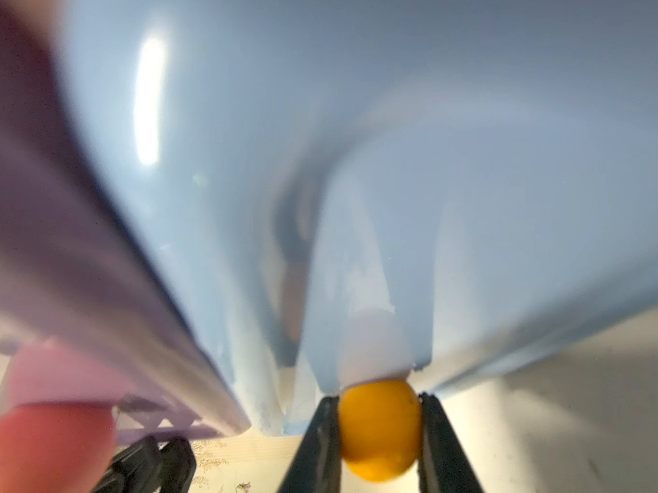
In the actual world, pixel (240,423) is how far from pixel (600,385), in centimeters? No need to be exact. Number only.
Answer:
12
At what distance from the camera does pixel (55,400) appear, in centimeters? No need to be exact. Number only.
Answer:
9
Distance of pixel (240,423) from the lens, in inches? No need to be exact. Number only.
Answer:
5
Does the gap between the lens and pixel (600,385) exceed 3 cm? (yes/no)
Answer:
yes
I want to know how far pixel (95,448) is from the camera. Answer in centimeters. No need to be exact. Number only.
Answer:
10
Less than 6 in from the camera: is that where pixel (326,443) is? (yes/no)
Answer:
yes
